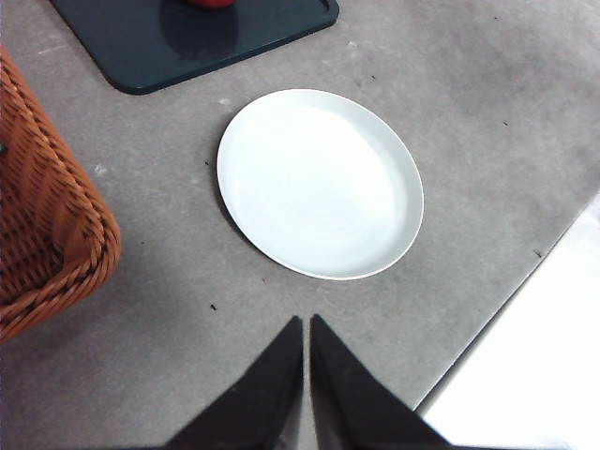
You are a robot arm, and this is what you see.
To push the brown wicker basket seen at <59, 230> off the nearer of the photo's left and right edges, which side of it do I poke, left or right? right
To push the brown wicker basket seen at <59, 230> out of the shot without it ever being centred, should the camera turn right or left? right
